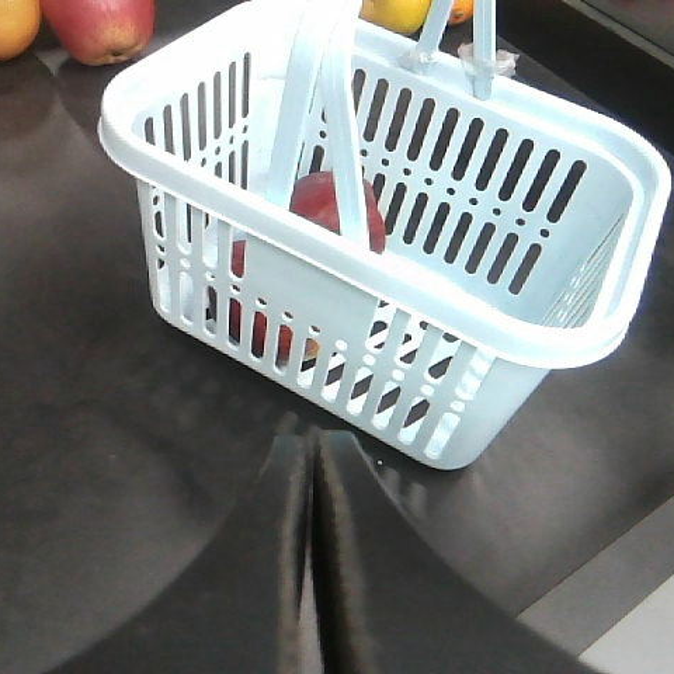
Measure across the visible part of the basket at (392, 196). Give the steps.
Actual span ~ 27.2 cm
Opposite edges: (144, 59), (627, 327)
Span in pixels = sqrt((627 - 144)**2 + (327 - 59)**2) = 552 px
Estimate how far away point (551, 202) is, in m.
0.43
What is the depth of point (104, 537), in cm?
34.9
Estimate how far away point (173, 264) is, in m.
0.38
